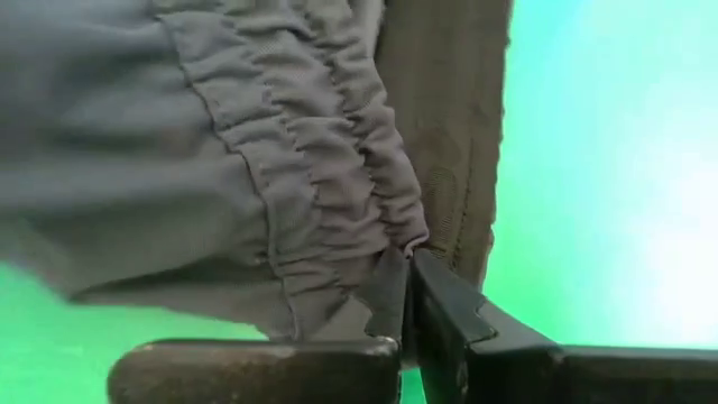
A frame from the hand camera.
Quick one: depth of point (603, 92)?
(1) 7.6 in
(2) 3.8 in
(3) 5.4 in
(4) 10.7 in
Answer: 3
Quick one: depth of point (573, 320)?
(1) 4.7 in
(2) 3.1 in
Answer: 1
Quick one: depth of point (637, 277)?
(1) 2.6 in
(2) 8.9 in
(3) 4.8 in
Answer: 3
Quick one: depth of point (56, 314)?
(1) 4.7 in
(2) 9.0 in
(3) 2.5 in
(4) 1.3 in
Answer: 1
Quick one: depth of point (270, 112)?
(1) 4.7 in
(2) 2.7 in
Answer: 1
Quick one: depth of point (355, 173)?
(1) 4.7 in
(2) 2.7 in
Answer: 1
